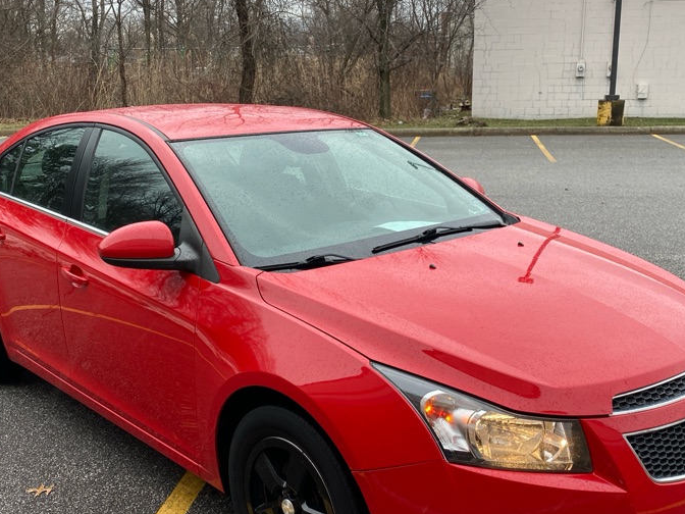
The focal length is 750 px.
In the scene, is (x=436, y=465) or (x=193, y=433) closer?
(x=436, y=465)

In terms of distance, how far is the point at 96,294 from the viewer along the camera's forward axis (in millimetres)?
3132

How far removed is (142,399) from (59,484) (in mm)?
628

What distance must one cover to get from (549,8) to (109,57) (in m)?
13.7

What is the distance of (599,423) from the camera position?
1979 mm

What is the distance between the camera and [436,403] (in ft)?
6.59

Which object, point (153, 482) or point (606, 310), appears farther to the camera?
point (153, 482)

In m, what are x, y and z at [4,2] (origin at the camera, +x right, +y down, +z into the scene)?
(-11.42, -8.59, 25.68)

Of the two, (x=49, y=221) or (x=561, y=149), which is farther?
(x=561, y=149)

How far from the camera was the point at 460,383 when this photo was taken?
6.64 feet

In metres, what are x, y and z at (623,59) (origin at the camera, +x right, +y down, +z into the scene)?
(7.75, -5.44, 20.87)

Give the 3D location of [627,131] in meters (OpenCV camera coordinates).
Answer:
(6.90, -3.04, 18.25)

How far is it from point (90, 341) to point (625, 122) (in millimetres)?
18952

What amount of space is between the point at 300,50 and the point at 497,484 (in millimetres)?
20783

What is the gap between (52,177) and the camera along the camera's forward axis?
146 inches

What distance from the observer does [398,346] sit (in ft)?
7.00

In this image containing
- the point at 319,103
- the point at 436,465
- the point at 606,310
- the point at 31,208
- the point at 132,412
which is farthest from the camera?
the point at 319,103

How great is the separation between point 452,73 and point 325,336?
2818cm

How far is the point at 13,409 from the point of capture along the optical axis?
3971 millimetres

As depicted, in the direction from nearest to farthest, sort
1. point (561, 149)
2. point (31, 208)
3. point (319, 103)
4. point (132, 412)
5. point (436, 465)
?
point (436, 465) → point (132, 412) → point (31, 208) → point (561, 149) → point (319, 103)

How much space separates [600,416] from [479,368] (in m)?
0.34

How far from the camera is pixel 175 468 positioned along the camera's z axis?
11.0 feet

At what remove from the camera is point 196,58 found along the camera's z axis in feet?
72.2
